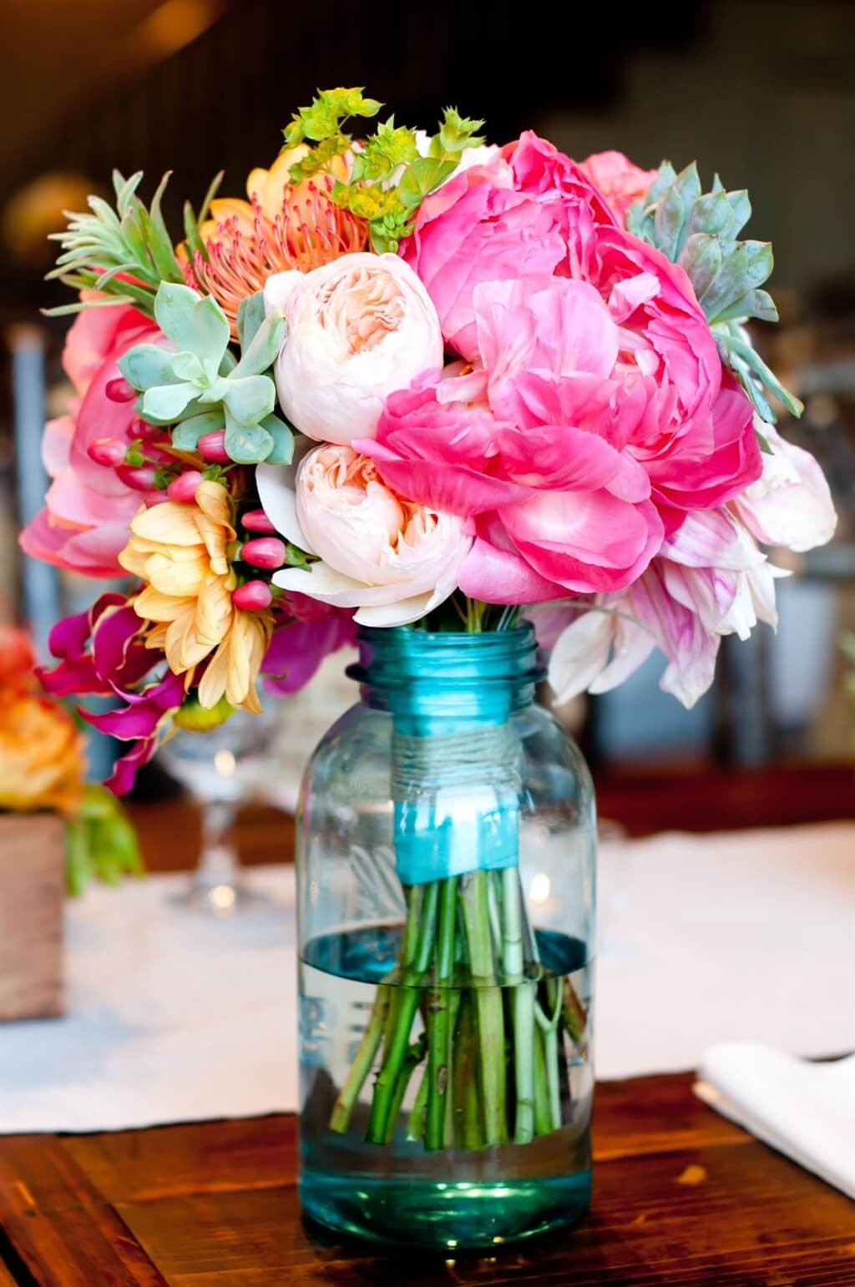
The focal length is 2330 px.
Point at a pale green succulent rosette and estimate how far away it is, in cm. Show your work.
Position in the image: (717, 270)
Opposite edges: (666, 161), (792, 413)
Apparent span = √((792 − 666)² + (413 − 161)²) = 282 px
True span ≈ 10.0 cm
Distance from the camera = focal length × true span ÷ apparent span = 2330 × 10.0 ÷ 282 = 82.6 cm
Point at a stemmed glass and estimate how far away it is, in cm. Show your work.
Position in the image: (220, 797)
Opposite edges: (215, 916), (235, 712)
Apparent span = √((235 − 215)² + (916 − 712)²) = 205 px
True span ≈ 11.7 cm
Distance from the camera = focal length × true span ÷ apparent span = 2330 × 11.7 ÷ 205 = 133.0 cm
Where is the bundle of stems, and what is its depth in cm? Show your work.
Position in the image: (467, 1023)
Opposite edges: (448, 1147), (489, 871)
Apparent span = √((489 − 448)² + (1147 − 871)²) = 279 px
True span ≈ 10.1 cm
Distance from the camera = focal length × true span ÷ apparent span = 2330 × 10.1 ÷ 279 = 84.3 cm
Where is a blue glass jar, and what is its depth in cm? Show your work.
Position in the image: (447, 949)
Opposite edges: (442, 1247), (447, 634)
Apparent span = √((447 − 442)² + (1247 − 634)²) = 613 px
True span ≈ 22.4 cm
Distance from the camera = focal length × true span ÷ apparent span = 2330 × 22.4 ÷ 613 = 85.1 cm
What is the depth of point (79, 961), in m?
1.222
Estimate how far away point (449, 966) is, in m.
0.843
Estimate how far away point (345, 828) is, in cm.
86.7
